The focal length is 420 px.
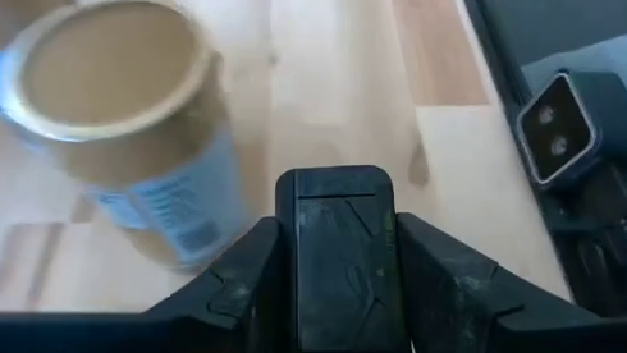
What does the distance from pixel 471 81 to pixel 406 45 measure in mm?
50

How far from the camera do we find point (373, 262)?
0.092 metres

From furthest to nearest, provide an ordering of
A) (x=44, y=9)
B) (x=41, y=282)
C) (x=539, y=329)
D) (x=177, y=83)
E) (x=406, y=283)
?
(x=41, y=282) → (x=44, y=9) → (x=177, y=83) → (x=406, y=283) → (x=539, y=329)

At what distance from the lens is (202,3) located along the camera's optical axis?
305 millimetres

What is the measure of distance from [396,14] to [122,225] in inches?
9.57

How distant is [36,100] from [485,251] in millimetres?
201

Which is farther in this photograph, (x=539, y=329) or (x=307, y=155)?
(x=307, y=155)

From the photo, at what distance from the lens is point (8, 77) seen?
0.113 m

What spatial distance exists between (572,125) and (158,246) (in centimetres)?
19.2

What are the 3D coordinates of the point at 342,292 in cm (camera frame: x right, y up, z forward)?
(0.6, -2.4, 8.9)

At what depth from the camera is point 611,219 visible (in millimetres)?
187

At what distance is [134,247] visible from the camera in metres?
0.185

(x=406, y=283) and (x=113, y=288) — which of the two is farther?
(x=113, y=288)

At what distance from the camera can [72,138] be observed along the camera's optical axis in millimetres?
103

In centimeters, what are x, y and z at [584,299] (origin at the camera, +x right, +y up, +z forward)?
(12.6, -5.8, 20.0)

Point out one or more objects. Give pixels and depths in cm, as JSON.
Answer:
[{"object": "dark block", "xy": [334, 255], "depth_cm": 9.2}]

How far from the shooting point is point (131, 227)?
150mm

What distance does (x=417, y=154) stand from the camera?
9.46 inches
